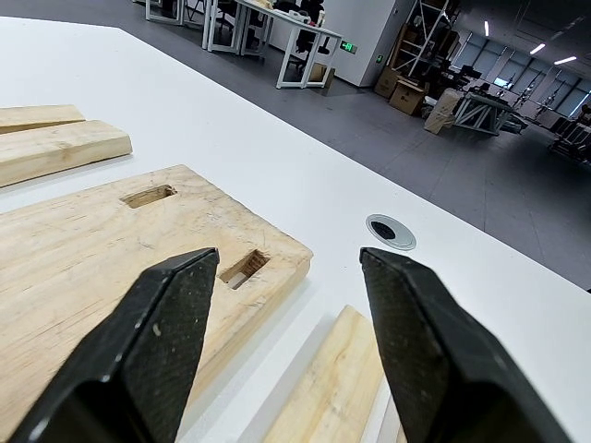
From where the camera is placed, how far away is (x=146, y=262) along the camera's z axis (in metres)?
0.153

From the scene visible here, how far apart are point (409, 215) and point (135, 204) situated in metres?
0.303

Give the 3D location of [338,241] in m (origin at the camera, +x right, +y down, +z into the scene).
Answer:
(0.045, 0.002, 0.269)

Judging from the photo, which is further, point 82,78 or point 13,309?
point 82,78

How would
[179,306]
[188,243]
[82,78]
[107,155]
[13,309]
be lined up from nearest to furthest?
[179,306] → [13,309] → [188,243] → [107,155] → [82,78]

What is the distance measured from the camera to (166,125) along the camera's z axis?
0.337m

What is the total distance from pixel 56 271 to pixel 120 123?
0.783ft

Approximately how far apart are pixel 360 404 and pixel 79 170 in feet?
0.872

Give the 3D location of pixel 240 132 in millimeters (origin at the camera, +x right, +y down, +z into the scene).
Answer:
(-70, -147, 386)

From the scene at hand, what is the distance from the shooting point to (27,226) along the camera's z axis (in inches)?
5.82

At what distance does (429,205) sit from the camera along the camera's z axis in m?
0.396

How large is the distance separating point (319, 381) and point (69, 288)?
0.126 metres

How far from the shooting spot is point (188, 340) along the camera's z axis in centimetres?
7.8

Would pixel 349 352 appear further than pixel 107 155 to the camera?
No

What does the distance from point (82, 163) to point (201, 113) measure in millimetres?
201

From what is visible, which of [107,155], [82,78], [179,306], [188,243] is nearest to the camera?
[179,306]

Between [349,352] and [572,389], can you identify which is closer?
[349,352]

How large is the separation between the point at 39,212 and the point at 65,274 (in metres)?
0.051

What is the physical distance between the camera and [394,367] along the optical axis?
75mm

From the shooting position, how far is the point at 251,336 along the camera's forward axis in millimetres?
165

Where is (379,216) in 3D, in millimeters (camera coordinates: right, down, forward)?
(103, -27, 329)

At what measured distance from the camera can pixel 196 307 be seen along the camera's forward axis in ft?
0.276

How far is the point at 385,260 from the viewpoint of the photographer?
84mm
